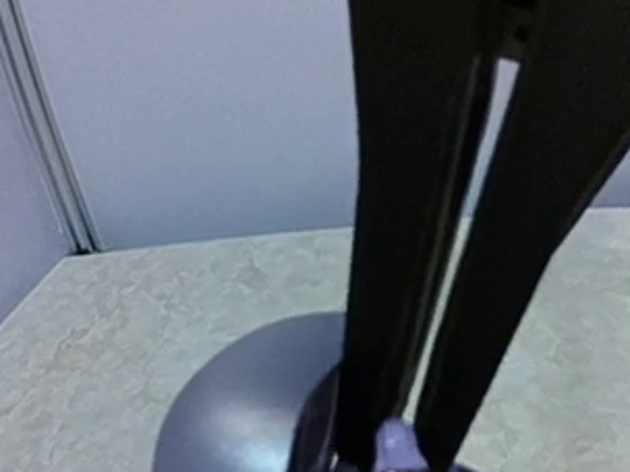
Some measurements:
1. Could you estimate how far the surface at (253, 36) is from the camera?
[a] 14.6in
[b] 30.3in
b
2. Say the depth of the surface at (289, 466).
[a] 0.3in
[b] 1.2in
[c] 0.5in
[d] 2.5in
d
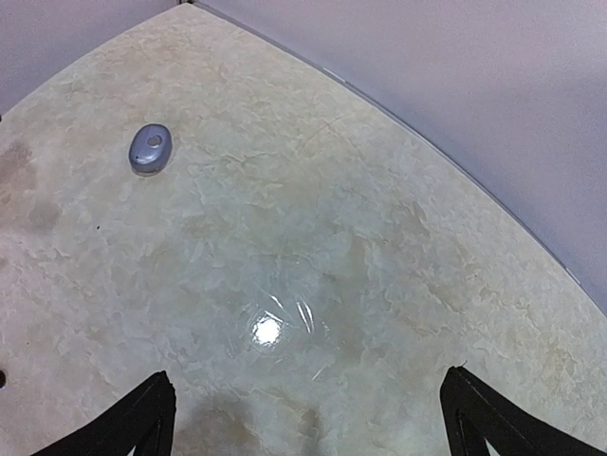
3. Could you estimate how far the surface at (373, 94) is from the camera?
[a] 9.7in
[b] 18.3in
b
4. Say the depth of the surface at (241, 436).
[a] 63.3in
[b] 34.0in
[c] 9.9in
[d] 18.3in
c
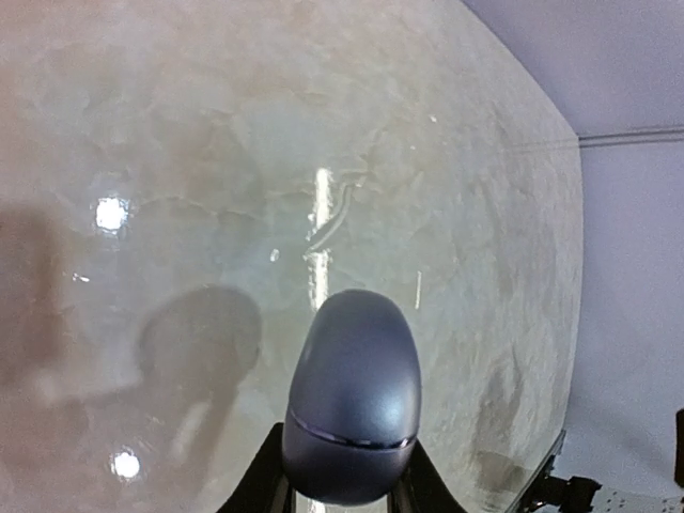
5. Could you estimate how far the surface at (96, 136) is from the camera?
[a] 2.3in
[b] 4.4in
b
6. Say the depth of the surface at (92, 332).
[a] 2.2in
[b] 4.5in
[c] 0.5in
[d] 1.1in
b
